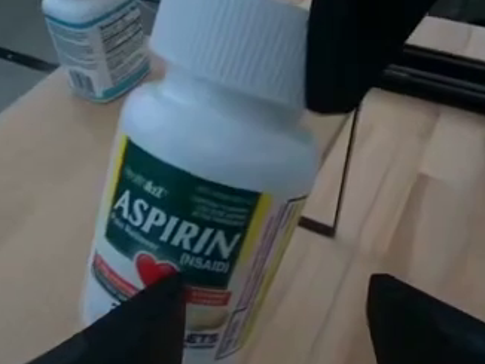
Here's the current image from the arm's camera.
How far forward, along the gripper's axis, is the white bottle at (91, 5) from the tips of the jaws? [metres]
approx. 0.182 m

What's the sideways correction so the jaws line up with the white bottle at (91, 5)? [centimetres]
9.1 cm to the left

